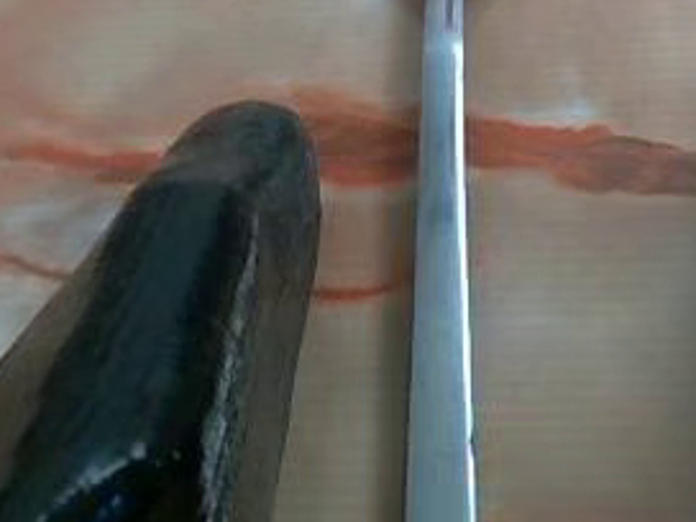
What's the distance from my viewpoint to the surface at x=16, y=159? About 122 millimetres from the camera.
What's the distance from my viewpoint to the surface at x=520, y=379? About 99 millimetres from the camera.
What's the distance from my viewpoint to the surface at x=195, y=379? About 62 millimetres from the camera.
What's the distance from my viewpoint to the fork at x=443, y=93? About 112 millimetres from the camera.
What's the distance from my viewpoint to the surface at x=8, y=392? About 63 millimetres from the camera.
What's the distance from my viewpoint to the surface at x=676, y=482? About 92 millimetres from the camera.
